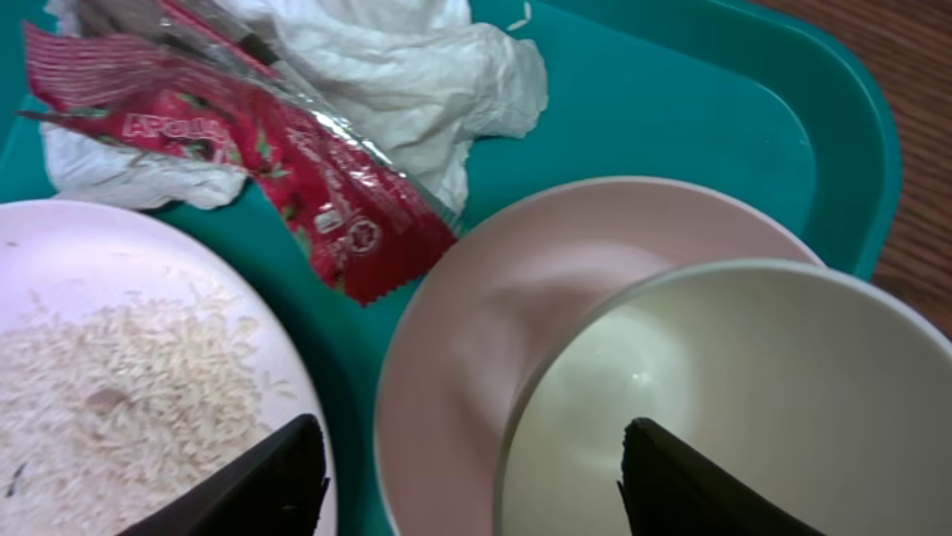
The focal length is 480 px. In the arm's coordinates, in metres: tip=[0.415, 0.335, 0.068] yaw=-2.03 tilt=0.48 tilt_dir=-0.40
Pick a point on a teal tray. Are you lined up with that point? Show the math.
Teal tray: pixel (708, 94)
Spot straight below the gripper: (475, 407)
Gap right in the image ≈ 0.077 m
Gap up in the image ≈ 0.096 m
Image right, in the arm's axes = (cos(yaw), sin(yaw)) = (cos(-2.03), sin(-2.03)) = (-0.443, -0.896)
Image up, in the arm's axes = (-sin(yaw), cos(yaw)) = (0.896, -0.443)
Move = gap right * image right + gap up * image up = 0.077 * (-0.443, -0.896) + 0.096 * (0.896, -0.443) = (0.052, -0.112) m
Target = tip + move = (0.415, 0.335) + (0.052, -0.112) = (0.467, 0.223) m
Distance to move = sqrt(0.052^2 + (-0.112)^2) = 0.123 m
Lined up (within 0.02 m)? 0.123 >= 0.02, so no
